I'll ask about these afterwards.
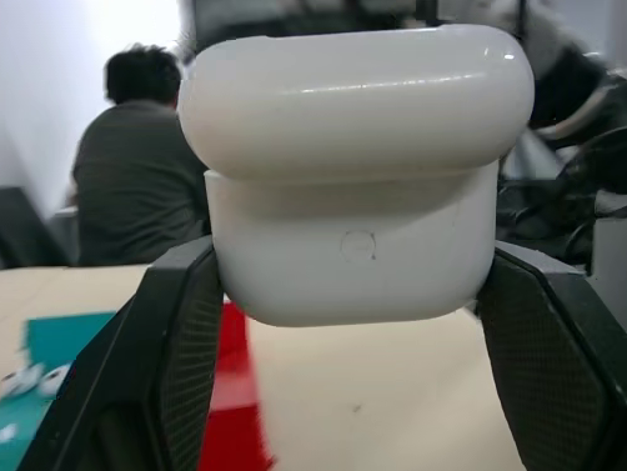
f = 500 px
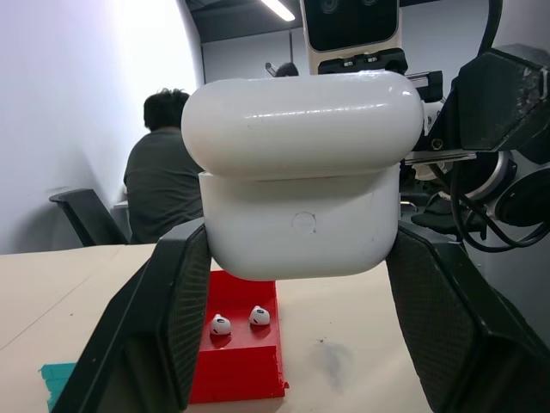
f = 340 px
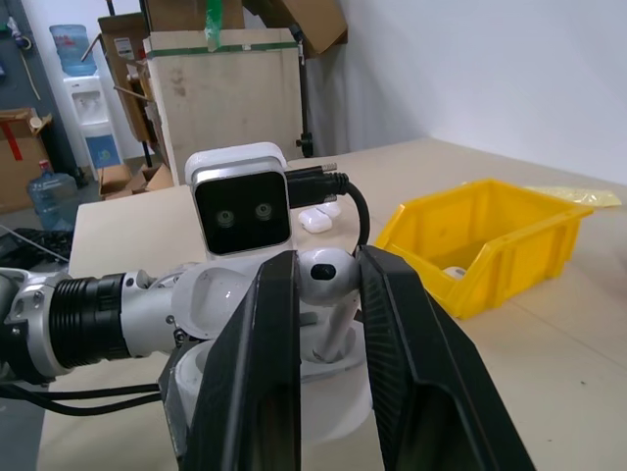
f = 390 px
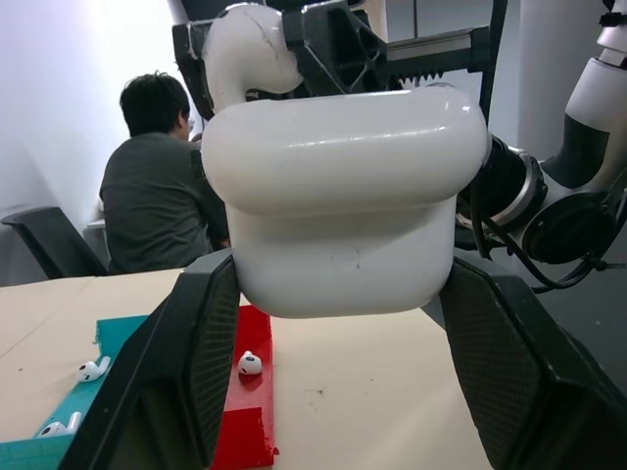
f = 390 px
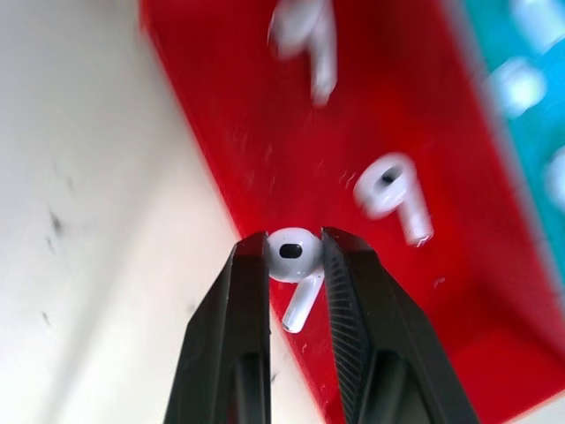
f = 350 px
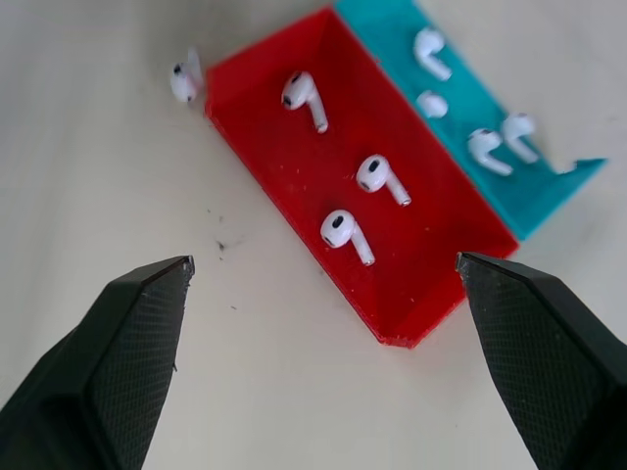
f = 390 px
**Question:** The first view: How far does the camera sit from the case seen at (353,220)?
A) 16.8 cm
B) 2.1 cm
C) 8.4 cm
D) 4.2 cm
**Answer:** C) 8.4 cm

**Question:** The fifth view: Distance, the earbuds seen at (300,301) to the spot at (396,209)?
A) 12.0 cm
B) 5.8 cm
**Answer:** B) 5.8 cm

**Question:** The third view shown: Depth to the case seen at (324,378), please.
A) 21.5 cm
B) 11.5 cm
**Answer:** B) 11.5 cm

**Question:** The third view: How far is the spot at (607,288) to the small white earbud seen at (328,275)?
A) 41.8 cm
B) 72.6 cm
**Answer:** A) 41.8 cm

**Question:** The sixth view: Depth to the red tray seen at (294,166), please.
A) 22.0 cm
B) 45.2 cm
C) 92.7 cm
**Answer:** A) 22.0 cm

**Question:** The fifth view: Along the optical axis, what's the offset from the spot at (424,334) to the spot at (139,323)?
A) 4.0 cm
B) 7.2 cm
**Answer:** B) 7.2 cm

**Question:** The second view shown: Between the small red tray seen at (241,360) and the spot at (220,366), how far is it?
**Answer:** 1.3 cm.

